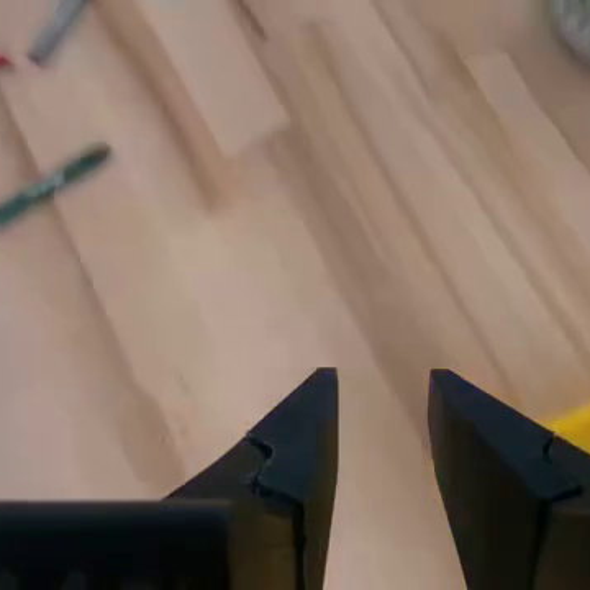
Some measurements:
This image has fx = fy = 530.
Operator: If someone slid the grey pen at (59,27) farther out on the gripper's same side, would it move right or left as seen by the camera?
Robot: left
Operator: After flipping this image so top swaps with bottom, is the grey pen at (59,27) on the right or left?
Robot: left
